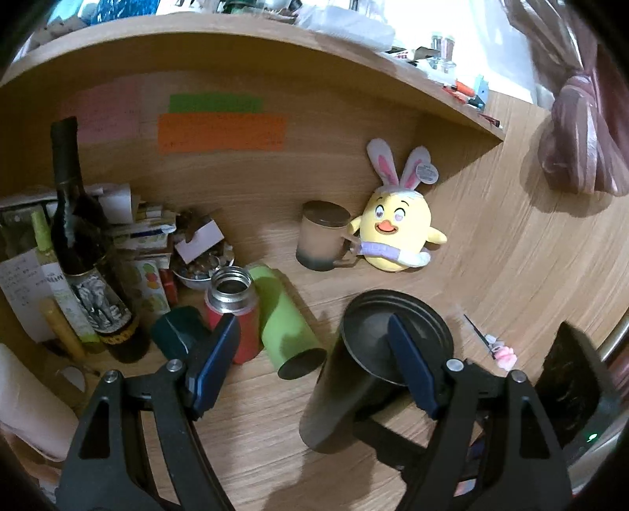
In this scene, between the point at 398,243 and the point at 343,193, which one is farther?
the point at 343,193

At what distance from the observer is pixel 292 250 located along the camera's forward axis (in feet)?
1.68

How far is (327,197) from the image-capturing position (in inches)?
19.38

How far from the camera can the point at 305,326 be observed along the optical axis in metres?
0.29

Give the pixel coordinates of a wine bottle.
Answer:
[79,236]

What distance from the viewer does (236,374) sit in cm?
27.3

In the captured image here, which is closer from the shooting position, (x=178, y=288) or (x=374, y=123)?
(x=178, y=288)

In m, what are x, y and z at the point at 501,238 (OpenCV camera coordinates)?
(0.354, -0.033, 0.356)

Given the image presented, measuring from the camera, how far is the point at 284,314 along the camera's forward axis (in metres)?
0.29

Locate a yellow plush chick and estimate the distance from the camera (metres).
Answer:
[396, 232], 0.450 metres

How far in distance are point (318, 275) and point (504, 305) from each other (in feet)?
1.26

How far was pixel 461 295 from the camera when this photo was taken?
44.9 cm

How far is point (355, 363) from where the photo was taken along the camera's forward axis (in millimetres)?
98

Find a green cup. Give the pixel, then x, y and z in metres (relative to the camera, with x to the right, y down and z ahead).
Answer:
(287, 326), at (-0.033, 0.085, 0.280)

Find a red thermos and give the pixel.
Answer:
(236, 310)

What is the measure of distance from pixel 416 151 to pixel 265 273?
1.358ft

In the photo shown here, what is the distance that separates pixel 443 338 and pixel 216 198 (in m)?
0.38

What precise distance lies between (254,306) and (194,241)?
15.6cm

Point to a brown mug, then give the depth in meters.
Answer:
(324, 240), 0.432 meters

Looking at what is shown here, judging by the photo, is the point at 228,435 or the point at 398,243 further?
the point at 398,243

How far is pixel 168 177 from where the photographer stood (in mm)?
313

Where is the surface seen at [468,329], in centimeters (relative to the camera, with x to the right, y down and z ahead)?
(31.4, 15.2, 40.3)

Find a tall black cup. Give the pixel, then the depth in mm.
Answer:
[346,385], 107 mm
